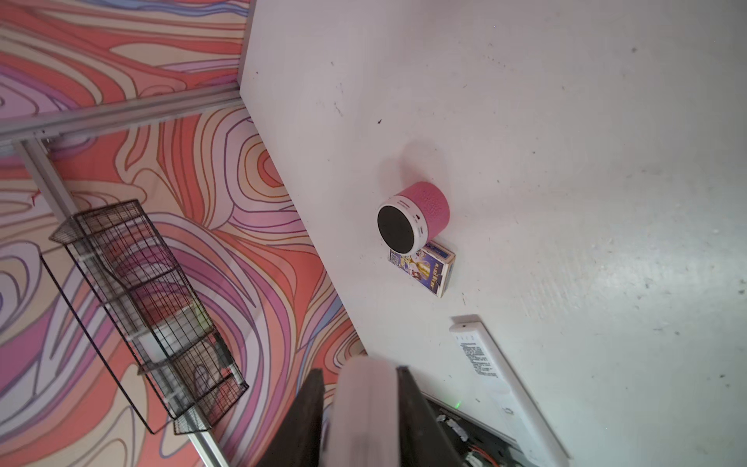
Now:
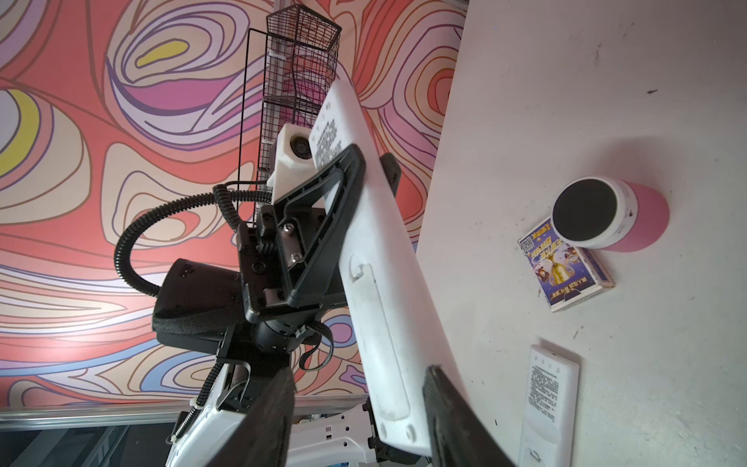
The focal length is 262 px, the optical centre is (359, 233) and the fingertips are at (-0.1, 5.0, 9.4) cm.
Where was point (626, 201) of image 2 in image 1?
[410, 211]
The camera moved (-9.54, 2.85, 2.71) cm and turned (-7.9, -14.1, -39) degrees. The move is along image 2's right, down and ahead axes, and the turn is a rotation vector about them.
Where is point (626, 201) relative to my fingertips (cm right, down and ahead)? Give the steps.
Same point in image 1: (410, 211)
Lens distortion: small
With the camera's turn undone = (410, 211) rotated by (7.9, 14.1, 39) degrees = (493, 237)
Shift in x = 493 - 626 = -133 px
Pixels from centre = 493 - 359 = 134 px
Depth = (focal length · move right - pixels from centre · move ahead) / shift = (262 · (-9.54) - 134 · 2.71) / (-133) = (-2499.48 - 363.14) / (-133) = -2862.62 / (-133) = 21.5 cm
Right of the camera ≈ 22.1 cm
Down from the camera ≈ -2.4 cm
Offset = (right, down, depth) - fingertips = (22.1, -2.4, 21.5) - (-0.1, 5.0, 9.4) = (22.2, -7.4, 12.1) cm
If I closed now, would that point be between the fingertips? no
